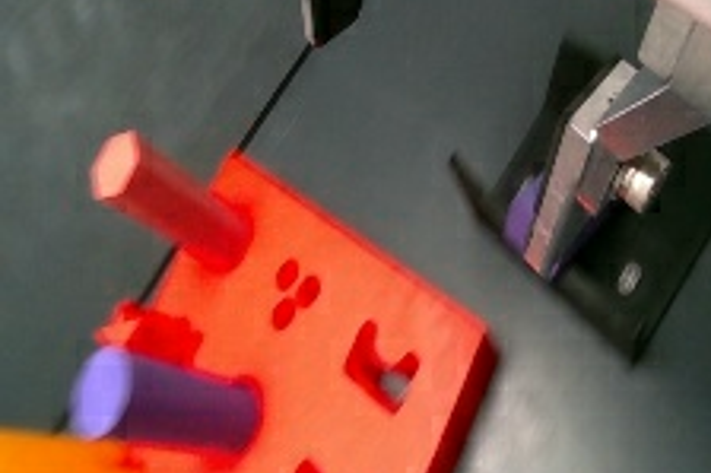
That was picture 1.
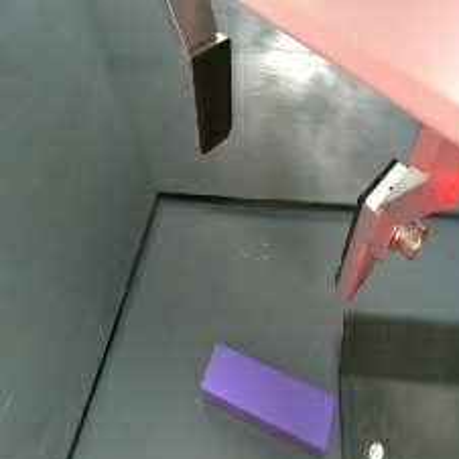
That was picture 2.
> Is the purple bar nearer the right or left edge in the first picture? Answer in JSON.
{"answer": "left"}
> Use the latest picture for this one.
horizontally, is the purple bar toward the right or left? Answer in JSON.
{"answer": "right"}
